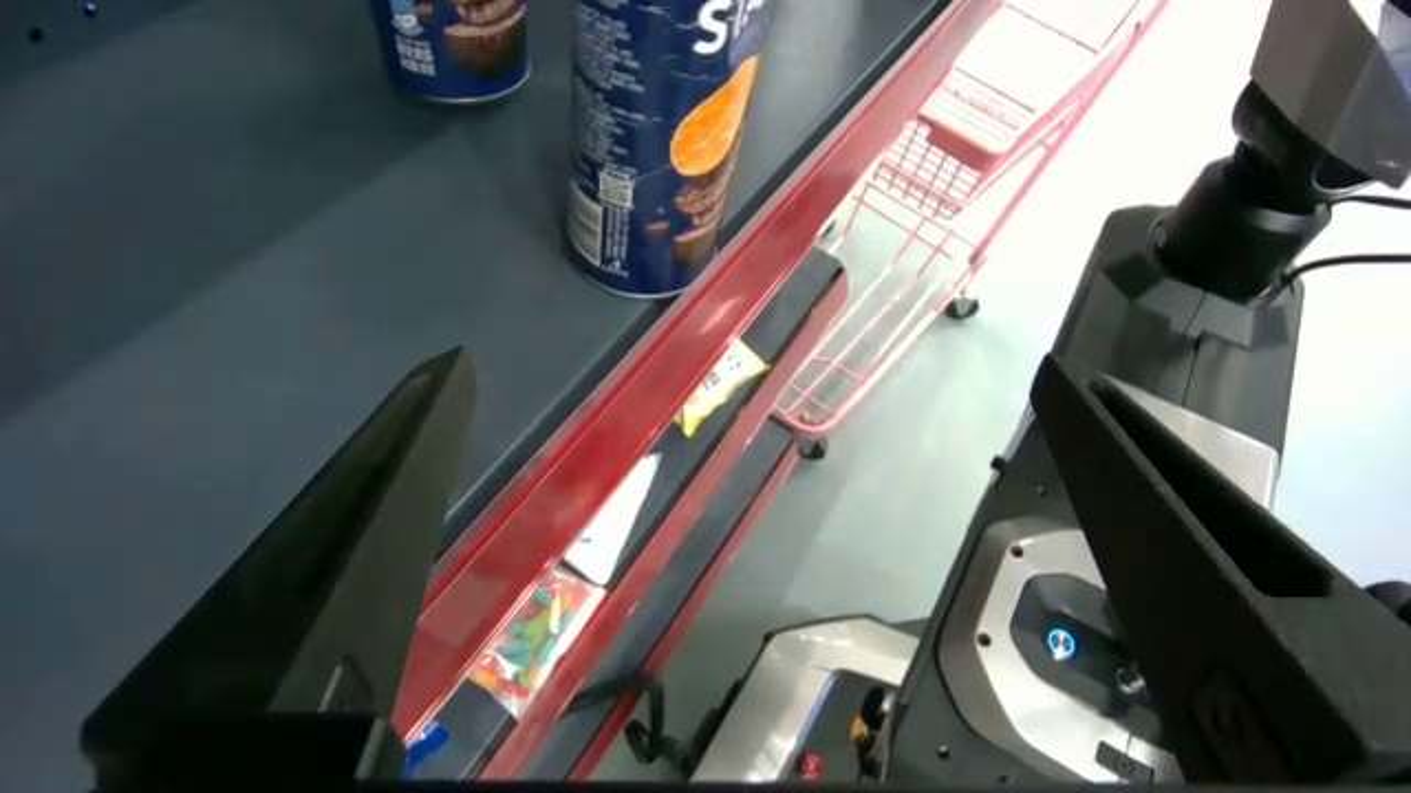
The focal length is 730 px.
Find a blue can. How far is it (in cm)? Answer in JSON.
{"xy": [664, 51], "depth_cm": 22.2}
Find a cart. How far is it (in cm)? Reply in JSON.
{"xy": [949, 183], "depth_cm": 85.4}
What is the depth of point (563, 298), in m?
0.299
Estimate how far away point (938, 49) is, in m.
0.465
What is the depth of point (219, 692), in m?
0.068
